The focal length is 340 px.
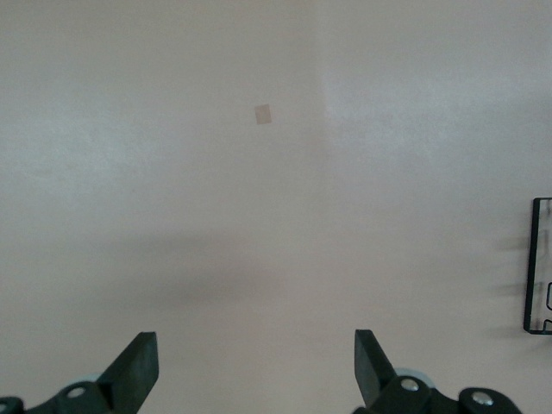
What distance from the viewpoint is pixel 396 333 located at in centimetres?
57.2

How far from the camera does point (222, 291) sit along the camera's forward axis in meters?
0.578

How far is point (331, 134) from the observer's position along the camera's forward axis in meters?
0.538

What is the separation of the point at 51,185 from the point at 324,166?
1.530 ft

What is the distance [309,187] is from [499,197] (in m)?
0.309

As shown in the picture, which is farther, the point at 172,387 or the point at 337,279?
the point at 172,387

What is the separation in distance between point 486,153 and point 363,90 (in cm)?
22.1

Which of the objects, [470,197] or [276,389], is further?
[276,389]

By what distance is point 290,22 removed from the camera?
20.52 inches

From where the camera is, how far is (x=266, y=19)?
0.522m

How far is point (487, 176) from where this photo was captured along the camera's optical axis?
1.755 feet

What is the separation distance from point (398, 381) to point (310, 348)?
510 millimetres

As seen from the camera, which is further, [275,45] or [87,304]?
[87,304]

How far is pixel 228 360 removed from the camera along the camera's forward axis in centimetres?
59.2

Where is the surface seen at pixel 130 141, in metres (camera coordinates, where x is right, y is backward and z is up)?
(-0.246, -0.554, 0.115)

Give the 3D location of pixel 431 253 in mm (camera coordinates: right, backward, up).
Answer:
(254, -553, -70)

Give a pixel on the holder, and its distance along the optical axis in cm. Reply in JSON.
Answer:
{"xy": [538, 267], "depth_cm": 54.8}

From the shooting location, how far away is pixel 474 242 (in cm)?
54.8
